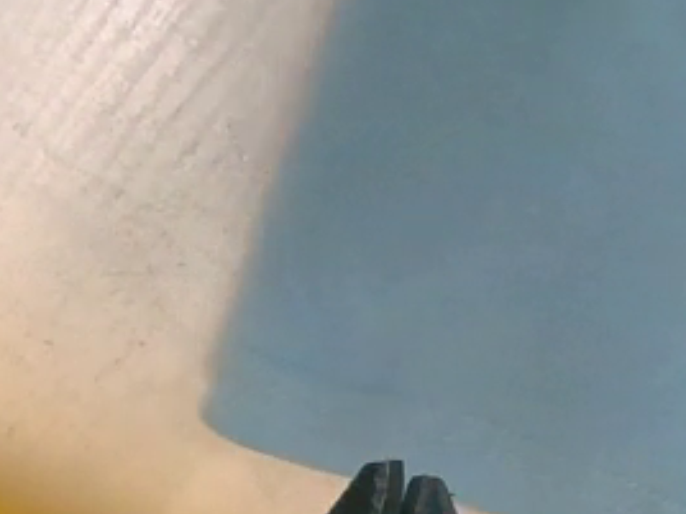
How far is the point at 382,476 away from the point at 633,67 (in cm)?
9.2

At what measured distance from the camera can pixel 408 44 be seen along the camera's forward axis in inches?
7.23

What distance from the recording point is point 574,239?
0.20 meters

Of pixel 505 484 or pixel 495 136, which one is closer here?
pixel 495 136

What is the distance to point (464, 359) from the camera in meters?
0.21

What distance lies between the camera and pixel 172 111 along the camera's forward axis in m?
0.19

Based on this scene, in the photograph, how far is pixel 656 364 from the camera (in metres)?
0.20

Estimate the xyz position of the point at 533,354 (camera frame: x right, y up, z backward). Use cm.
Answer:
(3.9, -2.0, -20.5)

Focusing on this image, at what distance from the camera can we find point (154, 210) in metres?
0.20

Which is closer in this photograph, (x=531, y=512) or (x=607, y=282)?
(x=607, y=282)

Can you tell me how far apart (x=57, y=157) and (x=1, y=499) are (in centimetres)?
8.1

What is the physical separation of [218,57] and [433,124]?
0.04m

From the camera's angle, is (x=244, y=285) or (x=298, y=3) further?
(x=244, y=285)

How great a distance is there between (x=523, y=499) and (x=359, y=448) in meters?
0.04

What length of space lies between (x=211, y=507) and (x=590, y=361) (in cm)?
8.9

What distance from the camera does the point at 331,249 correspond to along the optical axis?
19.9 centimetres

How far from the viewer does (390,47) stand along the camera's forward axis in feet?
0.60

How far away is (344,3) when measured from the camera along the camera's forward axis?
7.15 inches

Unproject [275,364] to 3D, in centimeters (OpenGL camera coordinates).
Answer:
(-1.4, -2.2, -20.9)

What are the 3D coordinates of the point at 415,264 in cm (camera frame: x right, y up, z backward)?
(1.5, -0.2, -19.9)

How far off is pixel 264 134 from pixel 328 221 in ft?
0.07
